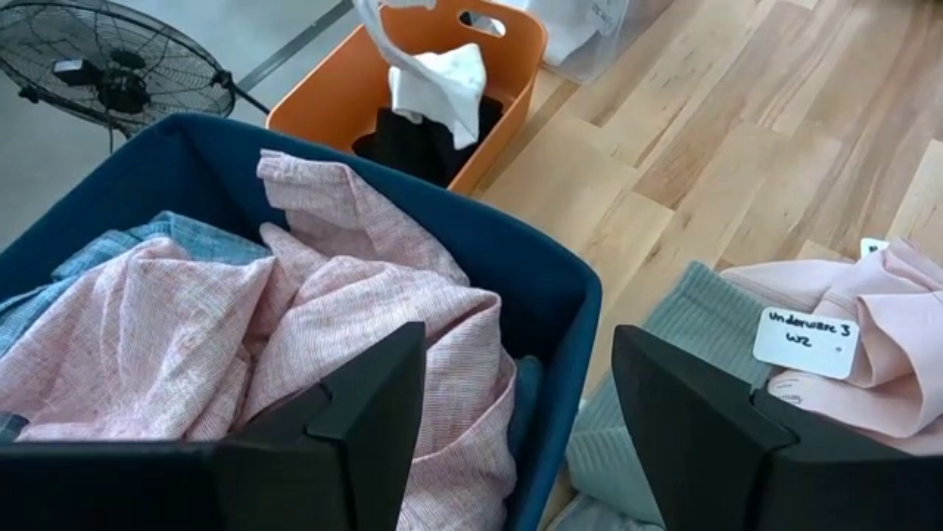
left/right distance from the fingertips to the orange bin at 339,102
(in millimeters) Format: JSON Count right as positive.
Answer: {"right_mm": -123}
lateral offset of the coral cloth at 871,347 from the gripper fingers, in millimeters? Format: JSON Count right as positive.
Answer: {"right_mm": 215}
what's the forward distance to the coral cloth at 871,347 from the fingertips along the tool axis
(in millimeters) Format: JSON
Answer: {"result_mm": 142}
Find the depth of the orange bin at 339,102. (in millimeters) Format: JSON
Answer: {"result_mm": 391}
